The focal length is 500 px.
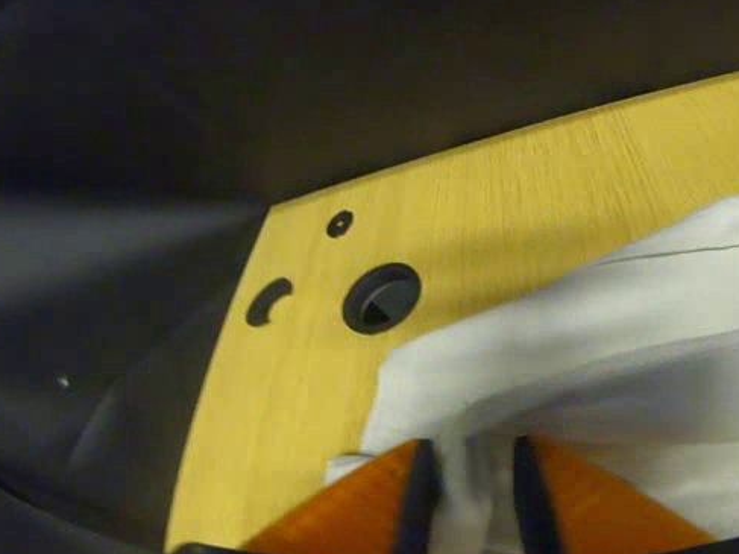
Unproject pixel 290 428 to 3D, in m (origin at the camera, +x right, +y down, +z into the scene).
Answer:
(-0.047, 0.097, 0.260)

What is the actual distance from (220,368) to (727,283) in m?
0.31

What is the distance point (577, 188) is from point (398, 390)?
171 millimetres

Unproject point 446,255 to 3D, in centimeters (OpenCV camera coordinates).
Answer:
(4.7, -1.4, 29.1)

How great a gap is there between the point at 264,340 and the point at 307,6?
23.3 cm

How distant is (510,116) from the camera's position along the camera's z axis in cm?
30.0

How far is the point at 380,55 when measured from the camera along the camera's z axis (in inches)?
9.62

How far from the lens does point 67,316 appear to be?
0.42 meters

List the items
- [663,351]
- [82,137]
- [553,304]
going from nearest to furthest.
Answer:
[663,351]
[553,304]
[82,137]

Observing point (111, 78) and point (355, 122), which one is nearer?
point (111, 78)

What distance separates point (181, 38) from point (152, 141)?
0.355 feet

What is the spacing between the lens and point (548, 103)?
0.932 ft

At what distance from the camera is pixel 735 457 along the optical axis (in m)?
0.12

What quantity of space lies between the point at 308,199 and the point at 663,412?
1.120 feet

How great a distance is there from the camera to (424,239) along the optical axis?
0.31 meters

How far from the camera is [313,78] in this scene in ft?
0.86

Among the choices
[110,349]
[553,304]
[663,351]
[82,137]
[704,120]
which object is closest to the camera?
[663,351]

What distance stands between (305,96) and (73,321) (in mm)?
355

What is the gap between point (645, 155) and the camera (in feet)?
0.83

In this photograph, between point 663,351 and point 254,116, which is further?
point 254,116

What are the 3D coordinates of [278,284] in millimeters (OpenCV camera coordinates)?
(-68, 7, 357)

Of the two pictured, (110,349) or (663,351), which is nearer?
(663,351)

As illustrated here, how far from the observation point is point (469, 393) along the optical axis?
205 millimetres
